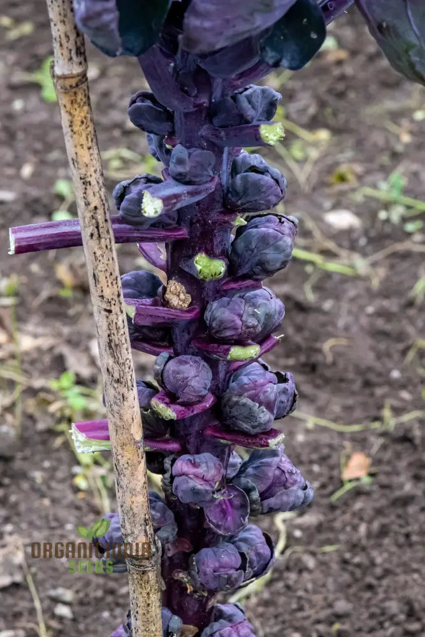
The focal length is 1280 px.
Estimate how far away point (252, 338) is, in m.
0.568
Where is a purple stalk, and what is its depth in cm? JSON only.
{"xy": [74, 237], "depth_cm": 52.4}
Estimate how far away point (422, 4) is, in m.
0.477
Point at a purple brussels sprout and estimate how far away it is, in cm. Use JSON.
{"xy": [244, 316], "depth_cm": 55.6}
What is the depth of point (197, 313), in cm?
56.6
